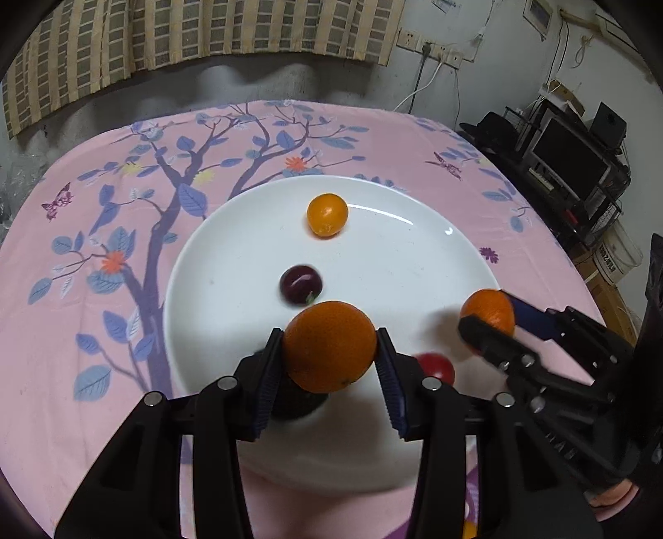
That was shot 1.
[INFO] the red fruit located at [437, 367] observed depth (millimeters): 139
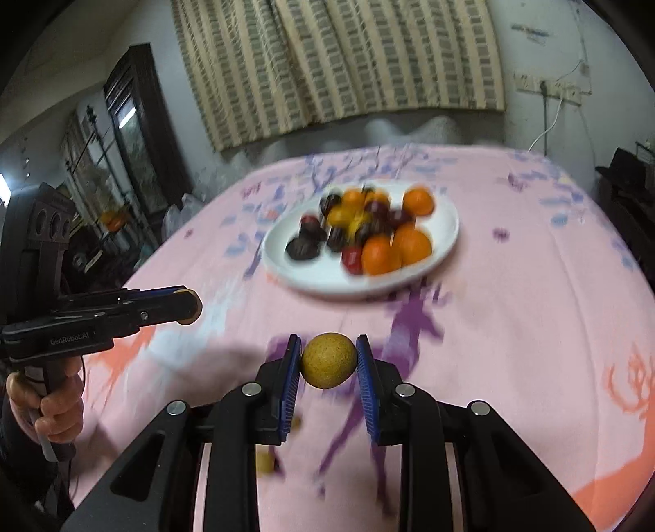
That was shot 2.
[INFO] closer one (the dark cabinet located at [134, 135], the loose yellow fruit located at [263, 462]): loose yellow fruit
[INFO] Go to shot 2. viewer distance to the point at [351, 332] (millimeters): 228
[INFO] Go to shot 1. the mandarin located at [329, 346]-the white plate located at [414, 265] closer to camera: mandarin
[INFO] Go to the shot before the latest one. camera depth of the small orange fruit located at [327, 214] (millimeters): 205
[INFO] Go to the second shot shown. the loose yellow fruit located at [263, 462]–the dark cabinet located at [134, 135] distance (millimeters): 1905
